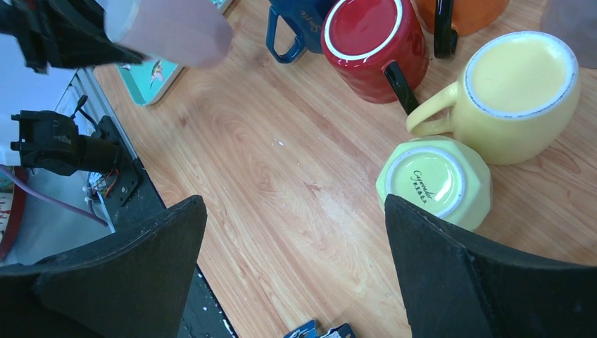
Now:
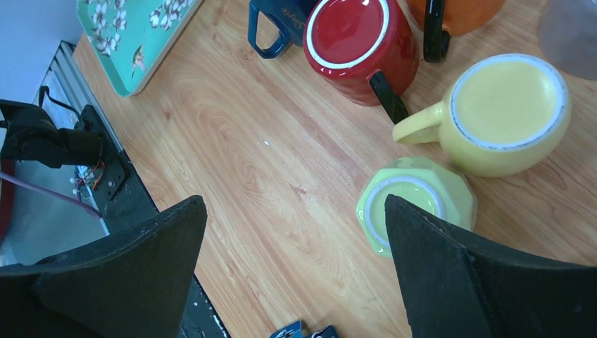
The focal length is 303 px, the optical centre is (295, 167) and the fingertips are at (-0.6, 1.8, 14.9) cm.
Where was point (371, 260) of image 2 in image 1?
[387, 253]
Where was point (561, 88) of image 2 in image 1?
[570, 58]
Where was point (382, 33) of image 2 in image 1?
[396, 26]
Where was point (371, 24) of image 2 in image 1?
[385, 17]
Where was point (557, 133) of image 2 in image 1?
[570, 99]
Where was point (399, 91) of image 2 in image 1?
[411, 87]
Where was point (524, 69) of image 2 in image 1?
[533, 43]
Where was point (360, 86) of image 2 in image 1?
[375, 77]
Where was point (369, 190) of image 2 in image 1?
[386, 169]
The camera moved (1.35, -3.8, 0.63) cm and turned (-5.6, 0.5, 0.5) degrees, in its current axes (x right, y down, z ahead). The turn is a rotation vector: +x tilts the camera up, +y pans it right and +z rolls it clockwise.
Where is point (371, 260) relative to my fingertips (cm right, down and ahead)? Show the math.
Match in image 1: (387, 253)
Lens distortion: small
Without the rotation = (387, 253) rotated by (5.6, -0.5, -0.5) degrees = (383, 221)
Disparity in y = 221 - 260 = -39 px
Pixels from centre = 221 - 167 = 54 px
Depth = (focal length × move down - pixels from centre × move ahead) / disparity = (303 × (-3.8) - 54 × 0.63) / (-39) = (-1151.4 - 34.02) / (-39) = -1185.42 / (-39) = 30.4 cm
Right of the camera = (x - centre x) × depth / focal length = (371 - 295) × 30.4 / 303 = 7.6 cm
Down from the camera = (y - centre y) × depth / focal length = (260 - 167) × 30.4 / 303 = 9.3 cm
Offset = (right, down, depth) - fingertips = (7.6, 9.3, 30.4) - (-0.6, 1.8, 14.9) = (8.2, 7.5, 15.5) cm
Would the fingertips close on that exact spot? no
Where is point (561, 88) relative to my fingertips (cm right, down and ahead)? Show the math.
Match in image 1: (570, 58)
Lens distortion: small
Without the rotation = (570, 58) rotated by (5.6, -0.5, -0.5) degrees = (575, 22)
Disparity in y = 22 - 88 = -66 px
Pixels from centre = 22 - 167 = -145 px
Depth = (focal length × move down - pixels from centre × move ahead) / disparity = (303 × (-3.8) - (-145) × 0.63) / (-66) = (-1151.4 - (-91.35)) / (-66) = -1060.05 / (-66) = 16.1 cm
Right of the camera ≈ 14.3 cm
Down from the camera ≈ -4.2 cm
Offset = (right, down, depth) - fingertips = (14.3, -4.2, 16.1) - (-0.6, 1.8, 14.9) = (14.9, -6.0, 1.2) cm
Would the fingertips close on that exact spot? no
